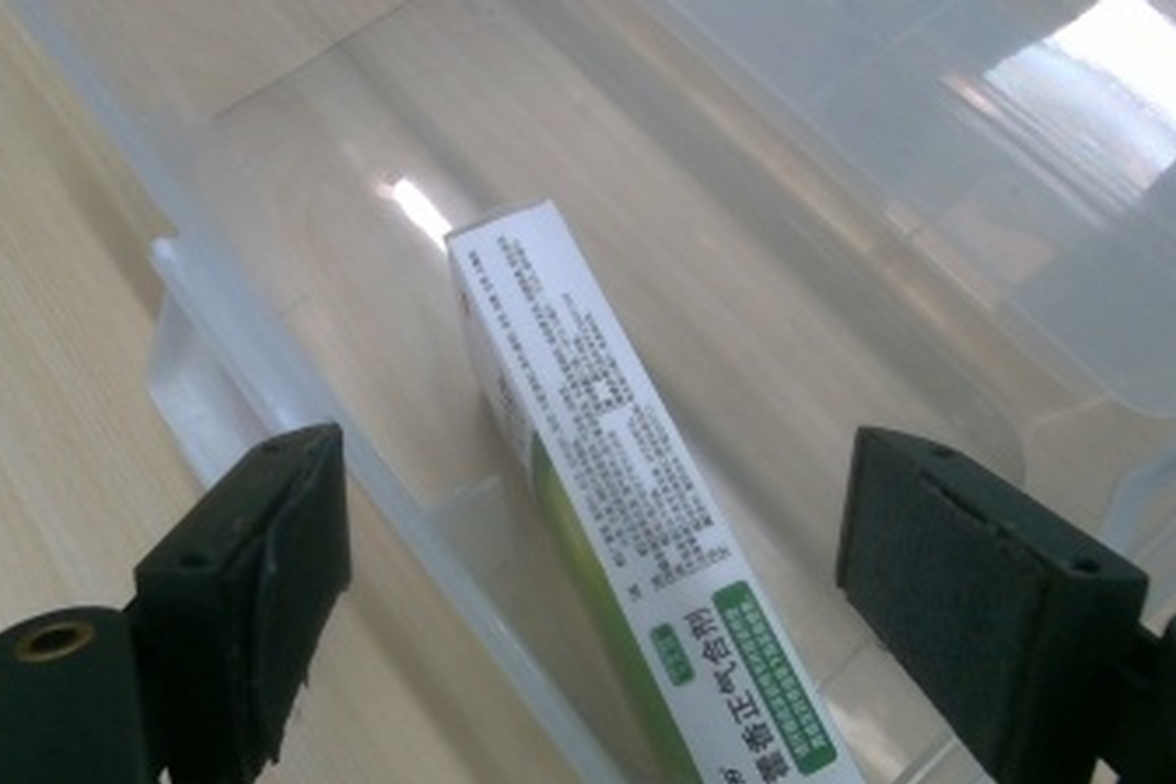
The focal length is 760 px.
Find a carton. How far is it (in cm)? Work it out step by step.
Location: (607, 456)
Edge pixels: (571, 565), (709, 490)
Size in the image = sqrt((709 - 571)^2 + (565 - 490)^2) = 157 px
Actual size ≈ 3.4 cm
Depth = focal length * actual size / size in the image = 760 * 3.4 / 157 = 16.5 cm
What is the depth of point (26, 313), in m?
0.282
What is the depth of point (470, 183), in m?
0.295
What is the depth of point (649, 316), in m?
0.275
